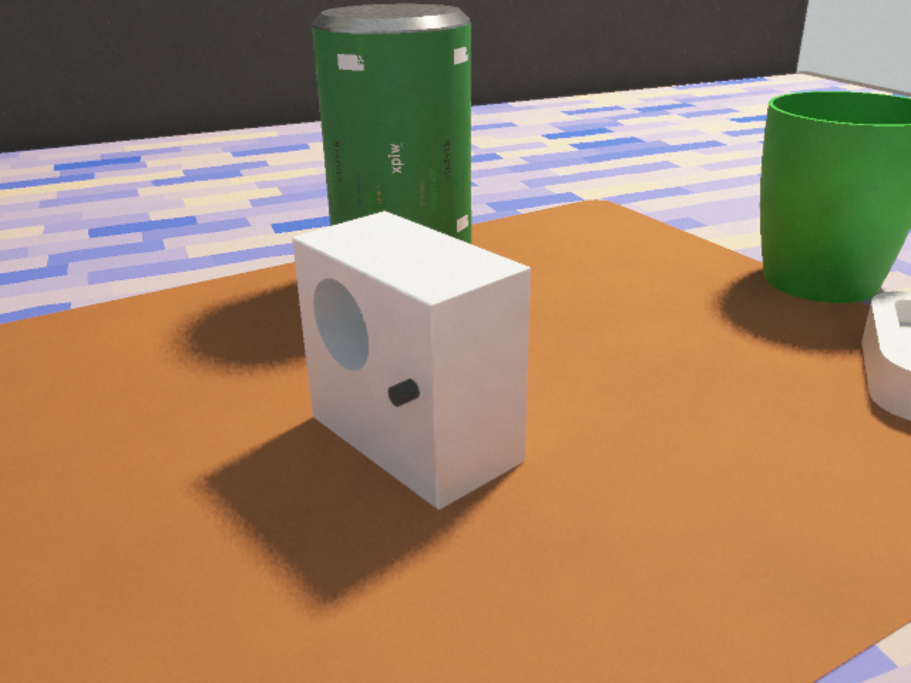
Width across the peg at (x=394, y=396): 0.6 cm
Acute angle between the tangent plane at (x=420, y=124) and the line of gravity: 0 degrees
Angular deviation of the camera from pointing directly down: 62 degrees
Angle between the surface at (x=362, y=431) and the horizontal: 90 degrees
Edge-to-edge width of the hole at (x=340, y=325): 3.0 cm
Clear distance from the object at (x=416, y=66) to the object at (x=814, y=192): 13.0 cm
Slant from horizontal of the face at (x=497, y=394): 90 degrees
